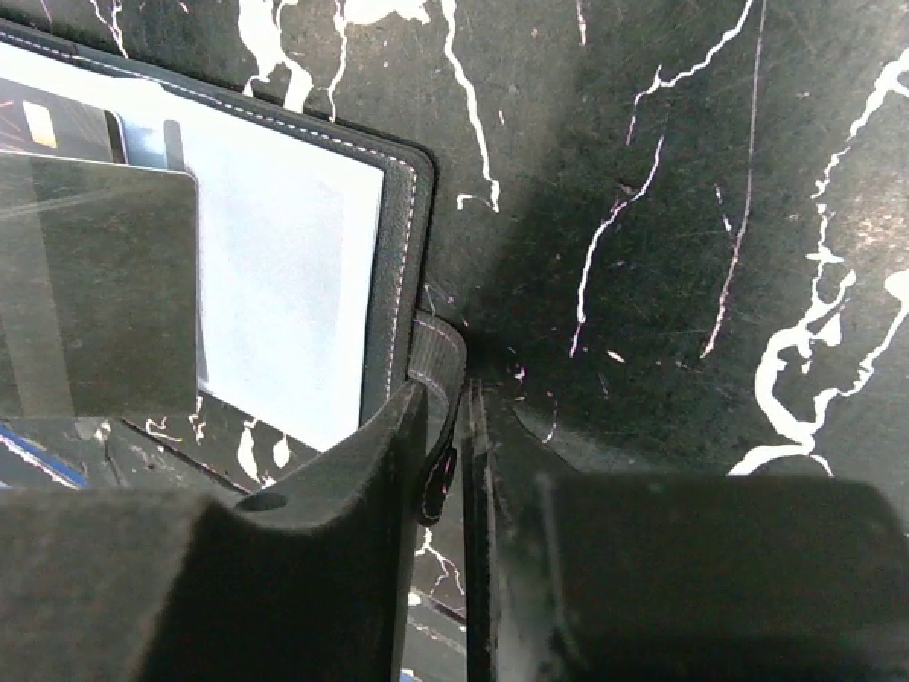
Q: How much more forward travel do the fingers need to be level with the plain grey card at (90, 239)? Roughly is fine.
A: 5 cm.
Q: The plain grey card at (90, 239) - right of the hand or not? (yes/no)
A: No.
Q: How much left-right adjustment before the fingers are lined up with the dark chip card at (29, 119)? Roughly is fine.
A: 12 cm to the left.
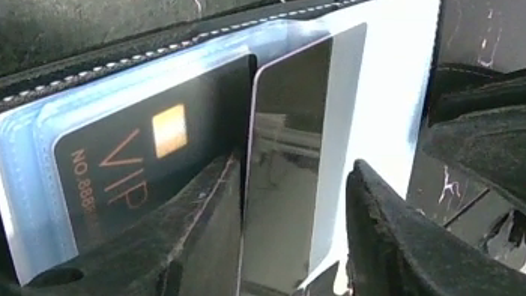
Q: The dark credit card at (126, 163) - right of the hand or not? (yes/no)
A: No.
